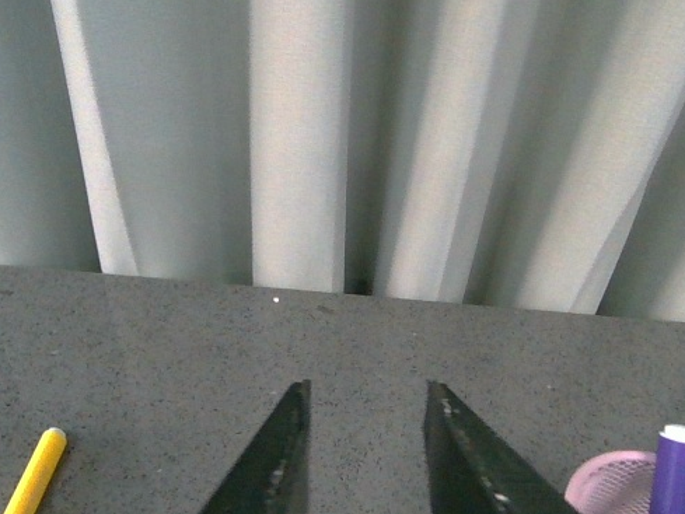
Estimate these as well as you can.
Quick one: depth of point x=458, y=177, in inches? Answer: 17.8in.
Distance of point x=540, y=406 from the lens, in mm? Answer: 421mm.
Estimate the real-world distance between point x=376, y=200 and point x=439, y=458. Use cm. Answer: 43.0cm.
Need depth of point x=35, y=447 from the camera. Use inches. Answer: 13.6in.
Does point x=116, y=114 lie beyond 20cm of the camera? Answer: Yes.
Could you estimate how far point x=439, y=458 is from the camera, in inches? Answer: 3.4in.
